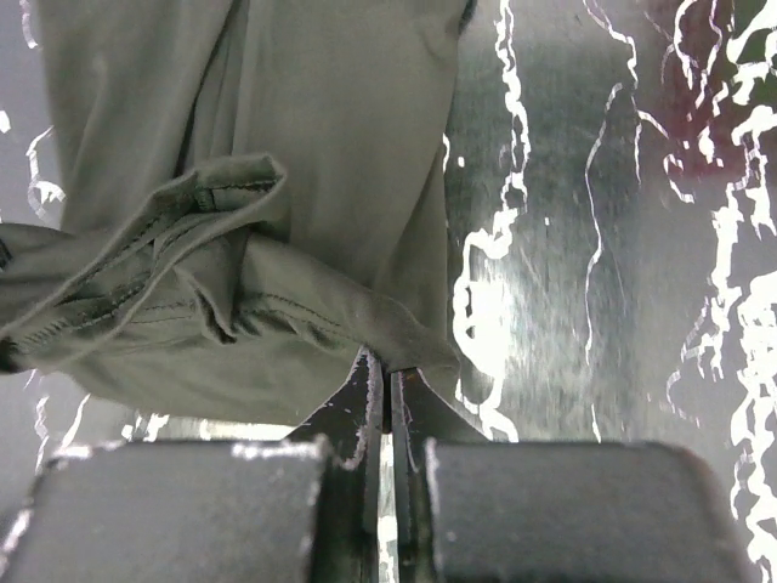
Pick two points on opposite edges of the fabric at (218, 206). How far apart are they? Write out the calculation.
True size ≈ 18.8 cm
Opposite edges: (67, 201), (444, 214)
Size in the image = √((444 − 67)² + (214 − 201)²) = 377 px
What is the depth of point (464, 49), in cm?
22.5
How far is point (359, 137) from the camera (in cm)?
22.4
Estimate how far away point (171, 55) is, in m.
0.23
